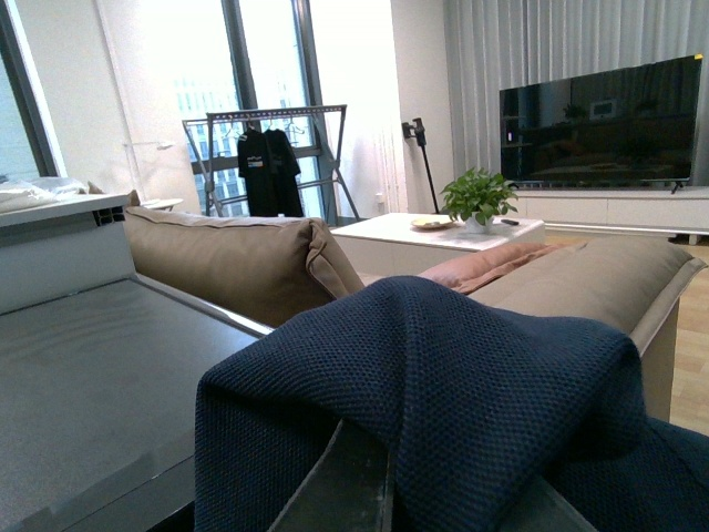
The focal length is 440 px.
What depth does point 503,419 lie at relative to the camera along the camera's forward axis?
64 mm

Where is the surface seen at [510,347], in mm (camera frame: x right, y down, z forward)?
(26, 13, 75)

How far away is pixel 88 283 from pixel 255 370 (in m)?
0.63

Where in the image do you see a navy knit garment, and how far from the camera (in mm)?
(464, 389), 67 mm

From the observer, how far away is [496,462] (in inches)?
2.49

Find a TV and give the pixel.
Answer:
(604,123)

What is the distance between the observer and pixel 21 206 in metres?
0.57

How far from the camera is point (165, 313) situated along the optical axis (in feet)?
1.53

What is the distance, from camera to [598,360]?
2.85 inches

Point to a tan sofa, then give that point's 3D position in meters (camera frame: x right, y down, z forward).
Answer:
(244, 255), at (-0.182, -0.028, 0.736)

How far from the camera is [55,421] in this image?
0.28 metres

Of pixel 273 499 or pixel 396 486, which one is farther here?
pixel 273 499

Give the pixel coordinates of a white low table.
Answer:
(432, 238)

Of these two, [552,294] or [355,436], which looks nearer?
[355,436]

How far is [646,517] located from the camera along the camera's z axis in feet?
0.28

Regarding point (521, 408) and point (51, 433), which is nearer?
point (521, 408)

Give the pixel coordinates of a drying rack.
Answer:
(277, 113)

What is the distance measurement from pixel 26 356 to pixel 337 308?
1.394 ft

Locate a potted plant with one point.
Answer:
(479, 198)

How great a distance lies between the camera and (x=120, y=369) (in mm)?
342

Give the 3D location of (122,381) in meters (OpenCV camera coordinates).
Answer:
(-0.168, 0.079, 0.319)

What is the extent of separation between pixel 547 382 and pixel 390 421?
0.98 inches

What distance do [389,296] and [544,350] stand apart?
0.095 feet
